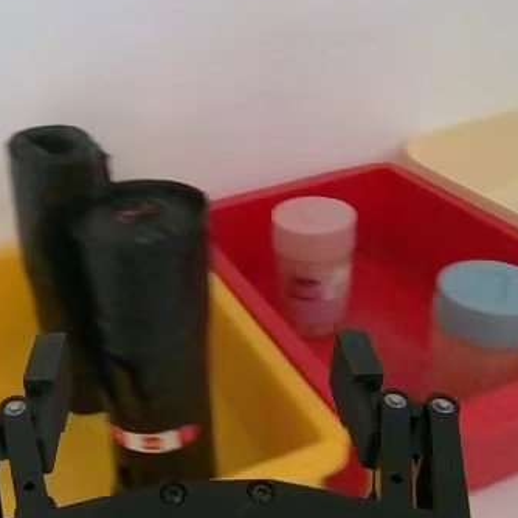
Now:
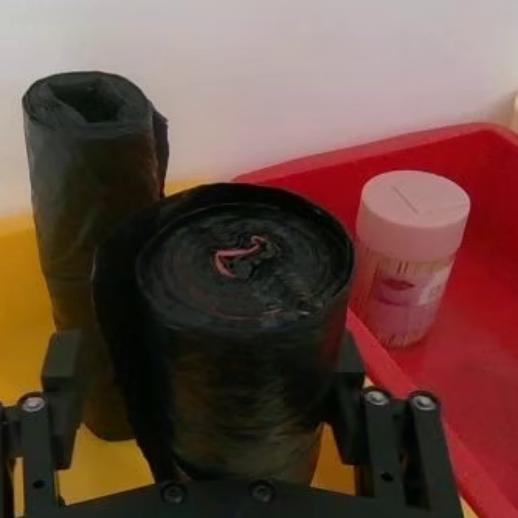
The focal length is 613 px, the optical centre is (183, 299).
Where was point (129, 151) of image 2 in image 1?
[79, 176]
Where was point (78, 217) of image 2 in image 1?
[46, 225]
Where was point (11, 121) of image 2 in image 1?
out of view
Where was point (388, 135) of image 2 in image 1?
[304, 176]
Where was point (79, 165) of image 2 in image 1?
[45, 186]
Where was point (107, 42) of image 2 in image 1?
[70, 111]
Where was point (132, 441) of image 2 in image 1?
[100, 415]
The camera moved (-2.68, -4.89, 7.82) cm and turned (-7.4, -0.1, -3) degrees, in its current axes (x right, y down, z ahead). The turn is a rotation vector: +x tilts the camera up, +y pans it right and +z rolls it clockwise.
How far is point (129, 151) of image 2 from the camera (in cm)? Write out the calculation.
Match in image 1: (79, 176)
Lens distortion: small
Without the rotation = (79, 176) rotated by (7.4, 0.1, 3) degrees = (85, 86)
Disparity in y = 86 - 151 = -65 px
Pixels from centre = 86 - 299 = -213 px
Depth = (focal length · move down - pixels from centre · move ahead) / disparity = (613 · (-4.89) - (-213) · 7.82) / (-65) = (-2997.57 - (-1665.66)) / (-65) = -1331.91 / (-65) = 20.5 cm
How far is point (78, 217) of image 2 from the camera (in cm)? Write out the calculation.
Match in image 1: (46, 225)
Lens distortion: small
Without the rotation = (46, 225) rotated by (7.4, 0.1, 3) degrees = (50, 136)
Disparity in y = 136 - 217 = -81 px
Pixels from centre = 136 - 299 = -163 px
Depth = (focal length · move down - pixels from centre · move ahead) / disparity = (613 · (-4.89) - (-163) · 7.82) / (-81) = (-2997.57 - (-1274.66)) / (-81) = -1722.91 / (-81) = 21.3 cm
